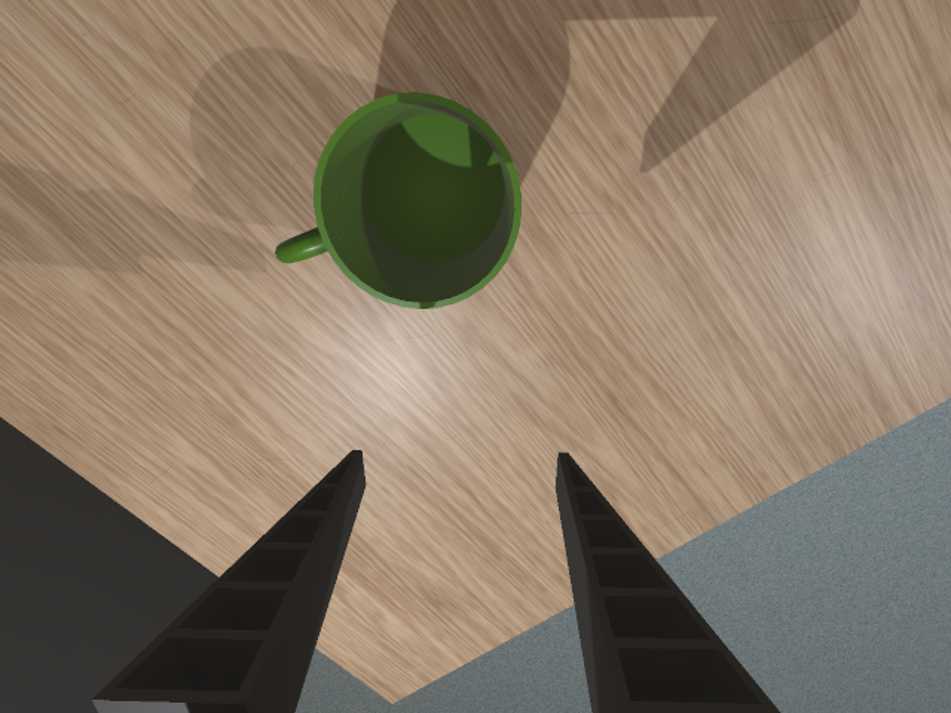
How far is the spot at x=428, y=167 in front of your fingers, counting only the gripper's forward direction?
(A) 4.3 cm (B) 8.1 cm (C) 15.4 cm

(C) 15.4 cm

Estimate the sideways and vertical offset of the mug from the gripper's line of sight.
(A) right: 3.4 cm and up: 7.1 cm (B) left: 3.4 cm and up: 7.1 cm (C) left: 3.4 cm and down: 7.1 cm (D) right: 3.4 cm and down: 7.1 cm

(B) left: 3.4 cm and up: 7.1 cm

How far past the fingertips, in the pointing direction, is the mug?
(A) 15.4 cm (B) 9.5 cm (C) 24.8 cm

(A) 15.4 cm

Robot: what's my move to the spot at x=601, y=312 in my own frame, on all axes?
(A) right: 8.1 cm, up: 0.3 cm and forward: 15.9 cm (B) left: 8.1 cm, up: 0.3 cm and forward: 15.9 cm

(A) right: 8.1 cm, up: 0.3 cm and forward: 15.9 cm

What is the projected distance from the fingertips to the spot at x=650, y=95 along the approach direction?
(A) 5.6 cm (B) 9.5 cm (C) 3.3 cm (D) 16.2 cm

(D) 16.2 cm

